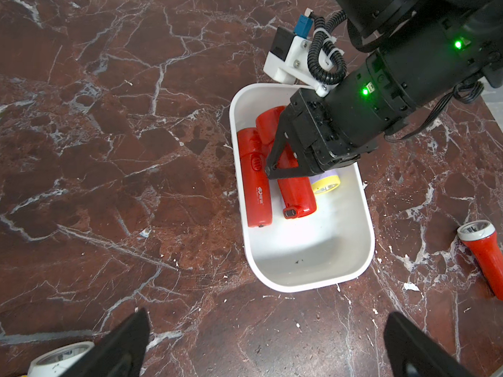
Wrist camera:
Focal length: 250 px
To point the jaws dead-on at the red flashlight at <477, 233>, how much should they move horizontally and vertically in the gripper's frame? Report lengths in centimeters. right by 33.3, then down by 14.9
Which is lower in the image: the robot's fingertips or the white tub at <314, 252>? The robot's fingertips.
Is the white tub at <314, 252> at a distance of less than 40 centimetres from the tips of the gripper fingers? Yes.
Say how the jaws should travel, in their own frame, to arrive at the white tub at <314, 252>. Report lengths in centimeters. right by 6.9, then down by 14.6, then forward by 20.6
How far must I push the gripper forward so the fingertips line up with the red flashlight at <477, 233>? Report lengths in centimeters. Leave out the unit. 25.0
